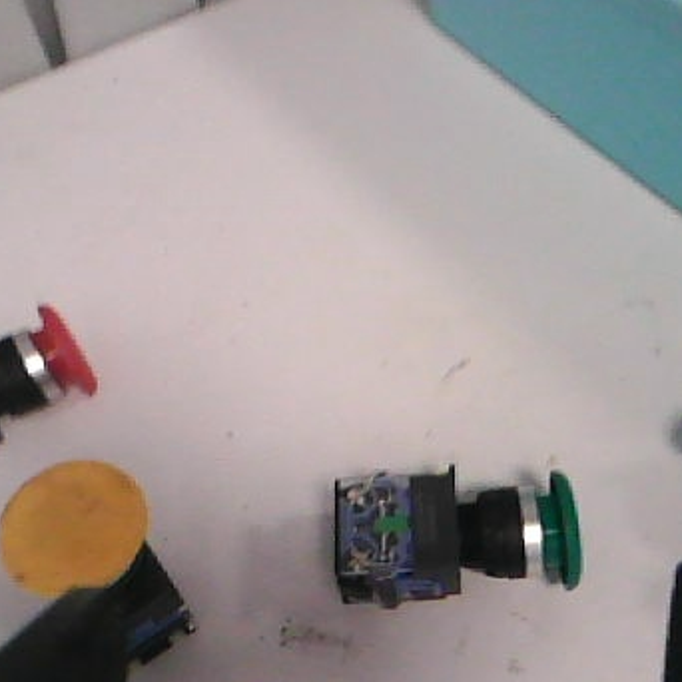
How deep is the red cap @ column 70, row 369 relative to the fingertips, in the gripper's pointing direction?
7.6 in.
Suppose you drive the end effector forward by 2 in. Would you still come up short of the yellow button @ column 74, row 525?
Yes.
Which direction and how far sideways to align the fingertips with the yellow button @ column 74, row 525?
Left by 3.2 in.
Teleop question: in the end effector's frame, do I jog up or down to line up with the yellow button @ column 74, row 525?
Down.
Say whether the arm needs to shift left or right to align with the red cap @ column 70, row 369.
Left.
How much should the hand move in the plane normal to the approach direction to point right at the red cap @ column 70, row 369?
Left by 4.3 in and down by 1.8 in.
